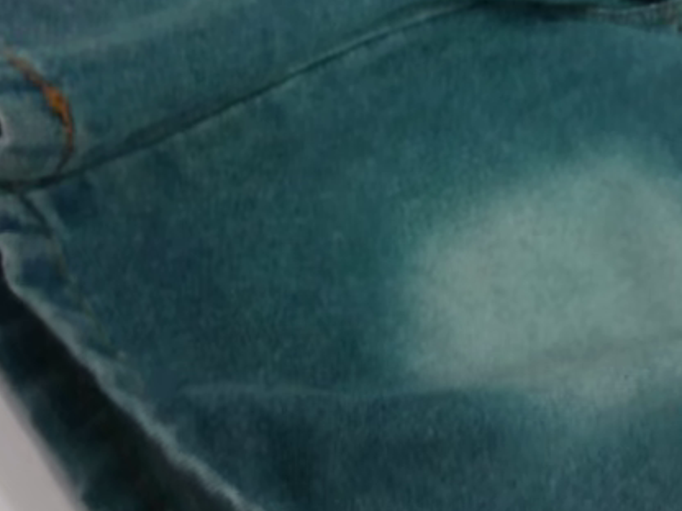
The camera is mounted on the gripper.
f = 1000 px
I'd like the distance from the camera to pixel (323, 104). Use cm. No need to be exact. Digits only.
29
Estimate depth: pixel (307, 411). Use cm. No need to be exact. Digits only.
23
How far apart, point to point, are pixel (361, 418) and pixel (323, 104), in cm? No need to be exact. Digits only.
10
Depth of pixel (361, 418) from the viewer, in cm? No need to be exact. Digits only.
23
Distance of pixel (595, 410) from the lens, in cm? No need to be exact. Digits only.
26
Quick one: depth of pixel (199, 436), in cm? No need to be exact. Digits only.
22
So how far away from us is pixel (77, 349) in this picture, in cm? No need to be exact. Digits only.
21
